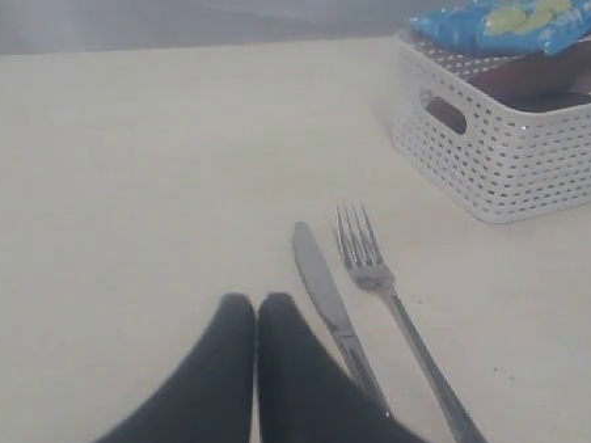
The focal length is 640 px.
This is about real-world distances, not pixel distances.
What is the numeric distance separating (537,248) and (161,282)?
0.243 meters

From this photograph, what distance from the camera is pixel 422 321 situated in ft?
1.234

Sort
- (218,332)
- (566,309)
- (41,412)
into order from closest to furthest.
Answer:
1. (218,332)
2. (41,412)
3. (566,309)

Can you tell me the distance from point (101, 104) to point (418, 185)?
0.935ft

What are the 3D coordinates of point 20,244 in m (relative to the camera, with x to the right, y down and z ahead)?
(-0.176, 0.015, 0.409)

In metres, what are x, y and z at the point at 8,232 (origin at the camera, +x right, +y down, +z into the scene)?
(-0.188, 0.007, 0.417)

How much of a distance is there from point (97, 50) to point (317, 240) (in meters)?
0.419

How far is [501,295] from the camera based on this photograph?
0.398 m

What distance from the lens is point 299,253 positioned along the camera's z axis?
411mm

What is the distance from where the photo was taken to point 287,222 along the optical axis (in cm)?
44.2

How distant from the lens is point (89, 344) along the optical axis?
347 mm

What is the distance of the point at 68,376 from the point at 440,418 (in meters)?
0.186

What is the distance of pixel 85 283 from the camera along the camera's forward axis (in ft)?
1.256

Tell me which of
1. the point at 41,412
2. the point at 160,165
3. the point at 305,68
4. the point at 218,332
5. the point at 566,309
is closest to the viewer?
the point at 218,332

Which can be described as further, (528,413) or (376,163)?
(376,163)

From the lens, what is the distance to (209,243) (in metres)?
0.418

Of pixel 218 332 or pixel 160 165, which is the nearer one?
pixel 218 332

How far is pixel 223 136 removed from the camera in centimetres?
52.9

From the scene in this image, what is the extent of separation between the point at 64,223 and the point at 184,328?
0.129 m

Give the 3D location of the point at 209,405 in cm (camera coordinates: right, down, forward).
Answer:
(-1.0, 2.2, 7.9)

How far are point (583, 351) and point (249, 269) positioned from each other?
0.191 metres

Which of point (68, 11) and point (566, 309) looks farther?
point (68, 11)

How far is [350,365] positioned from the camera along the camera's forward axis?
34.3 centimetres
